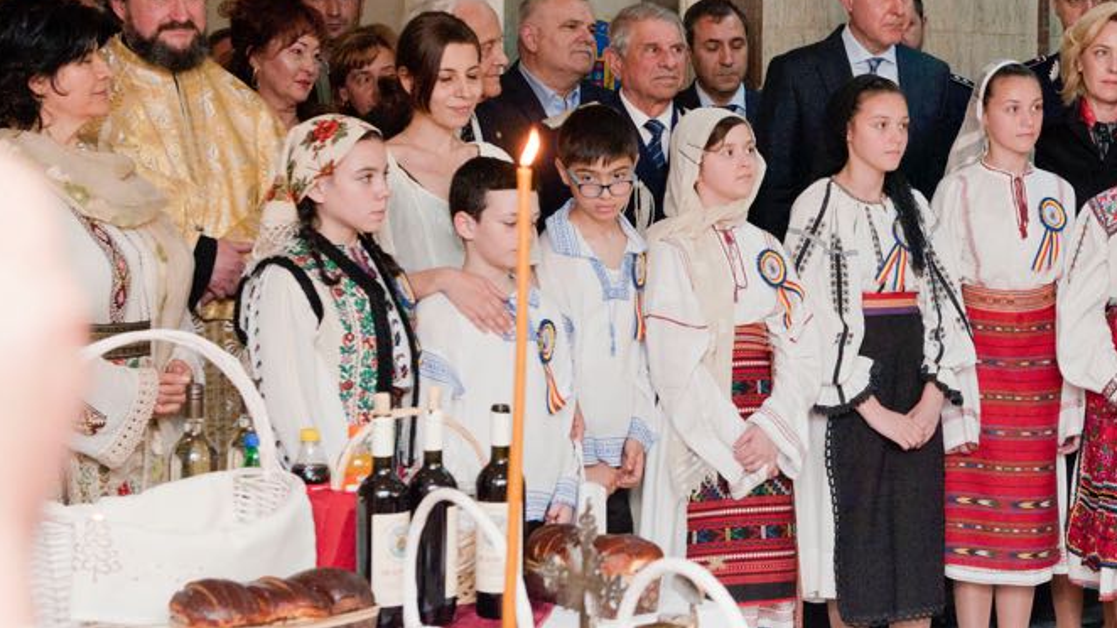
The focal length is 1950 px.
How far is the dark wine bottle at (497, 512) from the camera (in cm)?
292.2
